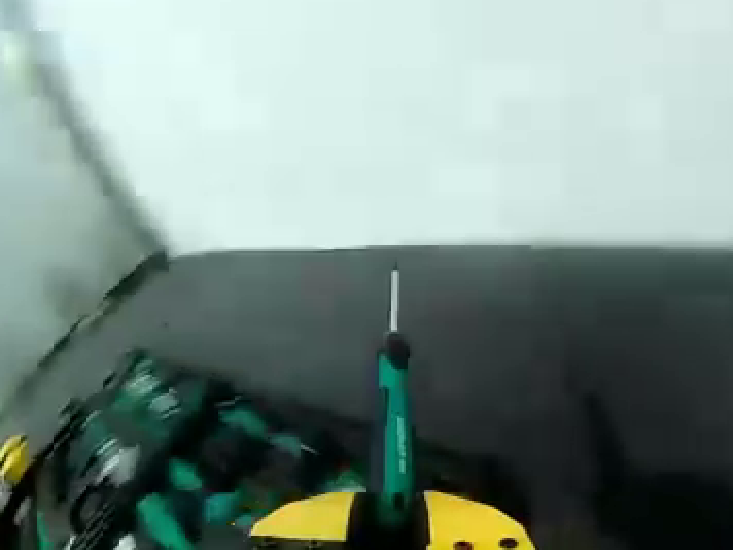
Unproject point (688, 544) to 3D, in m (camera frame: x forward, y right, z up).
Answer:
(0.132, 0.149, -0.126)

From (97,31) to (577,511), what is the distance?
1.04m

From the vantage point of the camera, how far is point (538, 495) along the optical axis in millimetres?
196

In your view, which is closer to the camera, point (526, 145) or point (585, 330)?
point (585, 330)

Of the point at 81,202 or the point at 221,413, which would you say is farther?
the point at 81,202

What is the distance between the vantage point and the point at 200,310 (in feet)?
2.28

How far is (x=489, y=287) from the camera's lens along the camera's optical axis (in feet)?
1.30

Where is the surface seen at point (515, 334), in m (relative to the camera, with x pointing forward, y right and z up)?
(0.320, 0.115, -0.046)

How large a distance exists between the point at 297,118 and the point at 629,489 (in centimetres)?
53.4

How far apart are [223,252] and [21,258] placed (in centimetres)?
54.5

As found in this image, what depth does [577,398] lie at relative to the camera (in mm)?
241

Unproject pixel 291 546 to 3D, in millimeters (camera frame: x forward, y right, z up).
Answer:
(75, -16, -55)

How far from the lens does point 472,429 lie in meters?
0.26

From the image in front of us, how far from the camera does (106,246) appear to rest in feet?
3.28

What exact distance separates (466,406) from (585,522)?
117 mm

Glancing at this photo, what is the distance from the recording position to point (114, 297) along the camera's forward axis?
1.02m

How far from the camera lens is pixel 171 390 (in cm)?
44.6

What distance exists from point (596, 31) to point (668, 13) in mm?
65

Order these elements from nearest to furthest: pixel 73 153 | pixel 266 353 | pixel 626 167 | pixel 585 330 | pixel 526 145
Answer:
pixel 585 330 < pixel 626 167 < pixel 526 145 < pixel 266 353 < pixel 73 153

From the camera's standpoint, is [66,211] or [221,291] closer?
[221,291]

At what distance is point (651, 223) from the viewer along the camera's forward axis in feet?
1.14

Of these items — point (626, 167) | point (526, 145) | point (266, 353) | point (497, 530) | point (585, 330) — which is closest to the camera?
point (497, 530)

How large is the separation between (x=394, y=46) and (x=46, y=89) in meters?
1.00
